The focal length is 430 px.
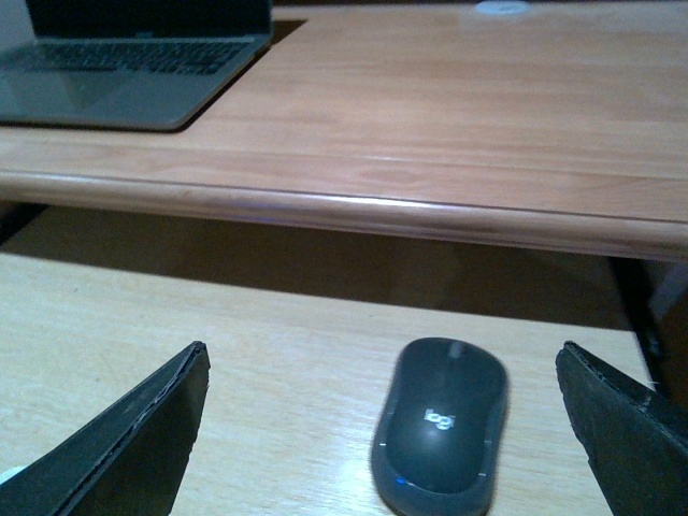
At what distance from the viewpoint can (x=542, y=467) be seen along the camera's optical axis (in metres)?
0.211

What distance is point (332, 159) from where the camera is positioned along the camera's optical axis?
0.986 feet

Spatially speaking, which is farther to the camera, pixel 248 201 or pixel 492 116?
pixel 492 116

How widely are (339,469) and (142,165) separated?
242mm

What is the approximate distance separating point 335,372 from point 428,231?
102 millimetres

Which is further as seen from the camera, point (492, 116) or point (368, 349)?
point (492, 116)

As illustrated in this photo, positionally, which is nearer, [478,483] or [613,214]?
[478,483]

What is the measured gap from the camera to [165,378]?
0.276ft

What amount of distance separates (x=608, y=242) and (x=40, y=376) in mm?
351

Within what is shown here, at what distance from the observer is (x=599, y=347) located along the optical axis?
261 millimetres

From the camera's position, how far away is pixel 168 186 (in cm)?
28.2

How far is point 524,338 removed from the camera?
0.272m

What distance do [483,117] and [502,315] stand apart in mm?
159

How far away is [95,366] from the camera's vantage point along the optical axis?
0.904 feet

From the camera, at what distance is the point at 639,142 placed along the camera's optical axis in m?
0.295

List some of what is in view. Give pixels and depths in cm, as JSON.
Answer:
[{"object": "mouse", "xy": [440, 425], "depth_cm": 19.6}]

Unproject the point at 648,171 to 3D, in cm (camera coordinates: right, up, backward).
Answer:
(19.1, 5.7, -26.5)

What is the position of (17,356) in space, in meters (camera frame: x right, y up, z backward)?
(-0.219, -0.062, -0.284)
